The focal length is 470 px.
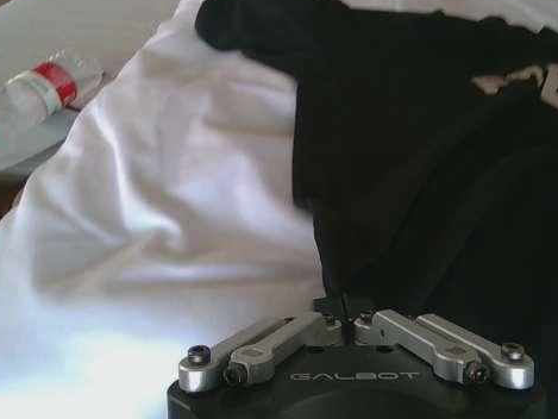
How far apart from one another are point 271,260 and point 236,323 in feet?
0.16

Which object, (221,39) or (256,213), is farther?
(221,39)

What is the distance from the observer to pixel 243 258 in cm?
28.6

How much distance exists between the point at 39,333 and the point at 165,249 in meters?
0.08

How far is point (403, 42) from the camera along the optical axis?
472mm

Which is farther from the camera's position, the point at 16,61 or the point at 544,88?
the point at 16,61

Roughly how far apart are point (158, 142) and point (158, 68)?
0.404 feet

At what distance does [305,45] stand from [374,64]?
0.244 feet

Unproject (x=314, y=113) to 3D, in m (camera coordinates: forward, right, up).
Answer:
(0.382, 0.030, 0.079)

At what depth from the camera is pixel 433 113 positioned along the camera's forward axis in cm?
38.0

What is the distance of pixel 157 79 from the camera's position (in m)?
0.43

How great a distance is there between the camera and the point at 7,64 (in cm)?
80.0

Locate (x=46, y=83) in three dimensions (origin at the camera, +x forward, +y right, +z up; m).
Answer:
(0.641, -0.307, 0.167)

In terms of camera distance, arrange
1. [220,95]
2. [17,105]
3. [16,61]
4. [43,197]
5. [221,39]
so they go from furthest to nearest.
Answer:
[16,61], [17,105], [221,39], [220,95], [43,197]

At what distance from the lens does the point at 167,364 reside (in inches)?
9.60

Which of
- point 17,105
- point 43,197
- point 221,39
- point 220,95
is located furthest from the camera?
point 17,105

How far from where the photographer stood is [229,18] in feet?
1.58

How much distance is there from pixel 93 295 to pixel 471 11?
636 millimetres

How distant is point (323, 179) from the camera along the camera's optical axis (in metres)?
0.33

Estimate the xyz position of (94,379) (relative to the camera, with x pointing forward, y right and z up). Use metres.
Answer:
(0.246, -0.093, -0.085)

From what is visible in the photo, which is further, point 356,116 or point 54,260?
point 356,116

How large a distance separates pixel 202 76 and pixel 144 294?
24.1 centimetres

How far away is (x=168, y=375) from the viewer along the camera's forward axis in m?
0.24
